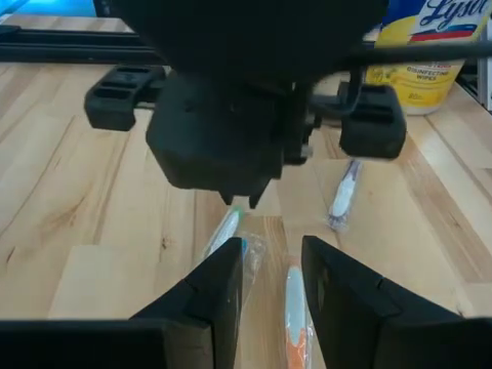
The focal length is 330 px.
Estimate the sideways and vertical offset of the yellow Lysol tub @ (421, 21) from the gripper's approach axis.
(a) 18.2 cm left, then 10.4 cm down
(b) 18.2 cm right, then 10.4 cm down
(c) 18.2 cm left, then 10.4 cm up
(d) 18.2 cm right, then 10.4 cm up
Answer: (d) 18.2 cm right, then 10.4 cm up
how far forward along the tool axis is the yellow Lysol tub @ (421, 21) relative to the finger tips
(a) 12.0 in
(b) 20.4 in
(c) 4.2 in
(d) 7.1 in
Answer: (a) 12.0 in
